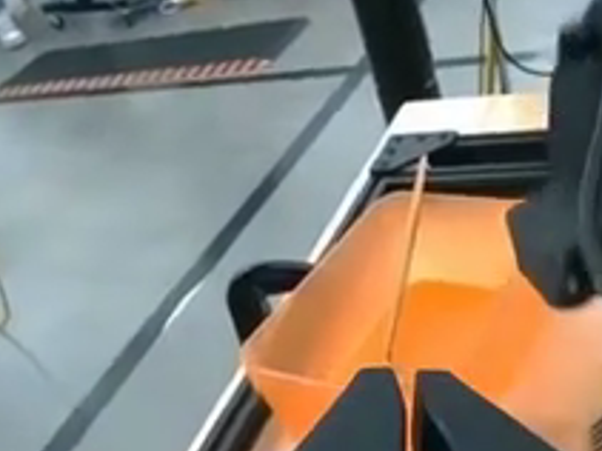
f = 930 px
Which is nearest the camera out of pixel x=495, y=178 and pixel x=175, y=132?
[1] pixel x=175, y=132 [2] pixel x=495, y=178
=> 2
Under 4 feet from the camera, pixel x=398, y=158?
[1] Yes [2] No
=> 1
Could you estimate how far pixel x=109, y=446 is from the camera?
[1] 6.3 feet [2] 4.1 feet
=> 1
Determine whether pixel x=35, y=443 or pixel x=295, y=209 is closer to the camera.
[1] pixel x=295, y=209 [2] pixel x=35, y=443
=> 2
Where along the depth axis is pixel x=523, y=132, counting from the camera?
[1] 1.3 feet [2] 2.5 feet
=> 2
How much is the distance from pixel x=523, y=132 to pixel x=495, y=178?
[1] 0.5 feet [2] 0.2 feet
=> 2
